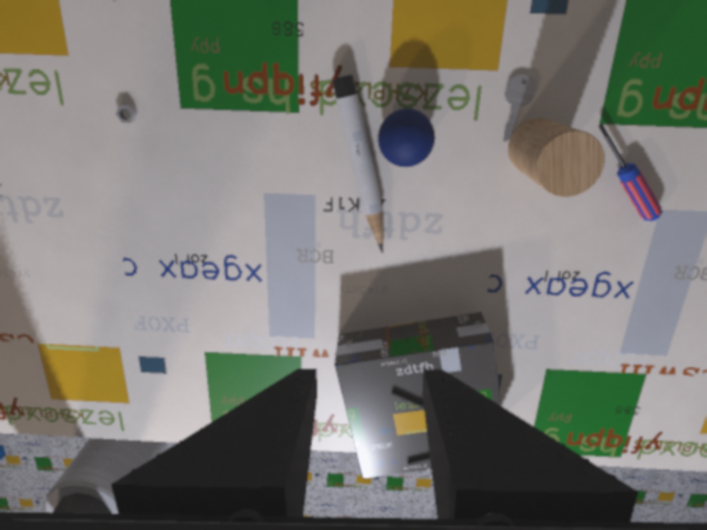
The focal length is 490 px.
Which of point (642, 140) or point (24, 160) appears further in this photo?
point (24, 160)

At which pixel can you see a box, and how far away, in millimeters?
[399,369], 409 millimeters

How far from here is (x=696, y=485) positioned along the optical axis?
5.457 ft

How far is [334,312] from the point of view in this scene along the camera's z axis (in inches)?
17.70

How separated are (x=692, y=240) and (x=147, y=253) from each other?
0.466 meters

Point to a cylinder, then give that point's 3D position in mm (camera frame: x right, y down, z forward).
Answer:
(557, 156), at (131, -69, 315)

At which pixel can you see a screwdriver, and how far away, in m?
(635, 185), 0.380 m

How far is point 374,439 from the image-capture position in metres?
0.438

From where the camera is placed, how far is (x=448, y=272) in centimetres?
43.0

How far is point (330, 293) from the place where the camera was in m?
0.442

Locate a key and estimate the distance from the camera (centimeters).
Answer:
(518,98), 37.0 centimeters

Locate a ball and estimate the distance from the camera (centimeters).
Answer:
(406, 137), 34.6 centimeters

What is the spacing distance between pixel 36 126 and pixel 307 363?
1.001 feet

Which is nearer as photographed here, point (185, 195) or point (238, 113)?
point (238, 113)

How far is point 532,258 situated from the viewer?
422mm

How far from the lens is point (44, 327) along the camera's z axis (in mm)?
468

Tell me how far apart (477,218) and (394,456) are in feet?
0.737

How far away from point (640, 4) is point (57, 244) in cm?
50.1

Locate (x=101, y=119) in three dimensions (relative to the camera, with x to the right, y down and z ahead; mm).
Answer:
(-201, -116, 392)

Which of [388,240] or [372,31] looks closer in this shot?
[372,31]

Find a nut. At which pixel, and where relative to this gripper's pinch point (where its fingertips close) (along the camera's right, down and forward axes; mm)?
(122, 116), offset (-186, -145, 269)

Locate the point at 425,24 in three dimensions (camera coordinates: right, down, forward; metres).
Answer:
(0.053, -0.175, 0.356)

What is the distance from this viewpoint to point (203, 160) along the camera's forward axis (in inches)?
15.79
